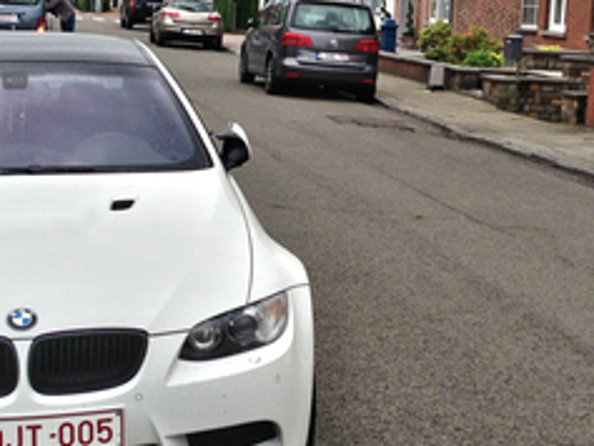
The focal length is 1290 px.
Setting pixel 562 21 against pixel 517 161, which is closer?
pixel 517 161

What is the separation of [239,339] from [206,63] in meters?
26.3

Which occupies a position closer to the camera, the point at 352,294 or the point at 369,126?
the point at 352,294

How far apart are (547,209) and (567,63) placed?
35.5ft

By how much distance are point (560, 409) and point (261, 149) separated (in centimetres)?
900

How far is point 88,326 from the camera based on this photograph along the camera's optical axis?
3.75 meters

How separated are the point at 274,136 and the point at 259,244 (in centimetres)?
1109

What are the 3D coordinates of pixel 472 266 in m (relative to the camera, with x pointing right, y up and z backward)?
(1.14, -0.28, -8.33)

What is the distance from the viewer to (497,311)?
7118mm

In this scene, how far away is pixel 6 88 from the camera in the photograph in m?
5.37

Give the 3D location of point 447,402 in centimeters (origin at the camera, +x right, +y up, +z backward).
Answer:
(64, -75, -545)

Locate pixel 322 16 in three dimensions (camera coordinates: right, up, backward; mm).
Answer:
(424, 3491, -21529)

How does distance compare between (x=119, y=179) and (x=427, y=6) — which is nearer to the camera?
(x=119, y=179)

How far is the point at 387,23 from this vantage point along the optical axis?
3068 cm

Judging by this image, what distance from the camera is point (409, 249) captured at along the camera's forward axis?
8793mm

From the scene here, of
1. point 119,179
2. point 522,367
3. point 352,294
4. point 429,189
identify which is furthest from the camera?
point 429,189

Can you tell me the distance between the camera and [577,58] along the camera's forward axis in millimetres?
20340

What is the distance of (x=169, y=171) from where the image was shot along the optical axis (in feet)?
16.2

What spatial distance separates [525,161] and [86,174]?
10.7m

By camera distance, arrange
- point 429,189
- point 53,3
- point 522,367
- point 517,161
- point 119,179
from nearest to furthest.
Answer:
point 119,179
point 522,367
point 429,189
point 517,161
point 53,3

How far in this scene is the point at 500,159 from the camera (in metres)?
15.0

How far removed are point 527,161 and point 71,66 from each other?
10094 mm

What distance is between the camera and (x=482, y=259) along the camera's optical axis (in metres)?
8.60
